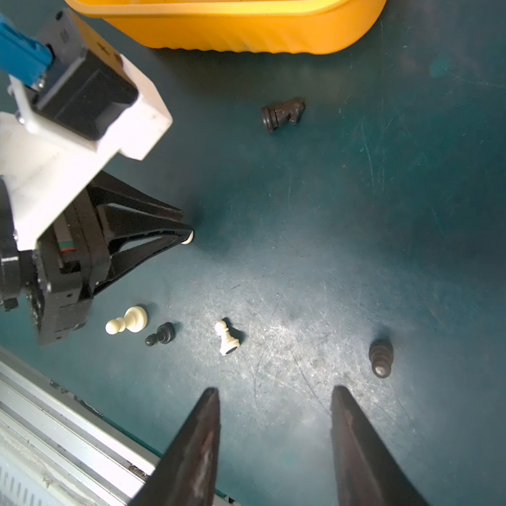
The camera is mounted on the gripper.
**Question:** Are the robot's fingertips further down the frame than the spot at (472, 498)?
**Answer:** No.

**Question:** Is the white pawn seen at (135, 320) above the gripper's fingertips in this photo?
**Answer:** Yes.

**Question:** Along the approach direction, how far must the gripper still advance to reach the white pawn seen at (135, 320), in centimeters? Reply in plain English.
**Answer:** Along where the gripper points, the separation between its tips and the white pawn seen at (135, 320) is 14.1 cm.

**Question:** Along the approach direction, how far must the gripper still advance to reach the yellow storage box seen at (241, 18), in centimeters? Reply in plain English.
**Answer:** Along where the gripper points, the separation between its tips and the yellow storage box seen at (241, 18) is 14.8 cm.

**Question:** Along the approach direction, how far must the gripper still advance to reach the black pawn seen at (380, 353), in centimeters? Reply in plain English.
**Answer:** Along where the gripper points, the separation between its tips and the black pawn seen at (380, 353) is 8.1 cm.

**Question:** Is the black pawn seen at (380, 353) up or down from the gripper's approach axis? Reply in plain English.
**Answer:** In gripper coordinates, the vertical direction toward the black pawn seen at (380, 353) is down.

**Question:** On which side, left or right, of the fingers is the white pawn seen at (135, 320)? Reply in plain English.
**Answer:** The white pawn seen at (135, 320) lies to the gripper's left.

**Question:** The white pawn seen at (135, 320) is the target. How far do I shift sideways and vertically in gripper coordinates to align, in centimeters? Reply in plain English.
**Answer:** To line the gripper up with the white pawn seen at (135, 320) in its own frame, it should move 11.8 cm to the left and 8.8 cm down.

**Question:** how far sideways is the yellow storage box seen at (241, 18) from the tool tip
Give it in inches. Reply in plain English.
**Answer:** To line the gripper up with the yellow storage box seen at (241, 18), it needs to move 0.6 in to the left.

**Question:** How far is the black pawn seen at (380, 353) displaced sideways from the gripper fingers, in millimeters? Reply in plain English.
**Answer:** Measured left/right from the fingertips, the black pawn seen at (380, 353) sits 76 mm to the right.

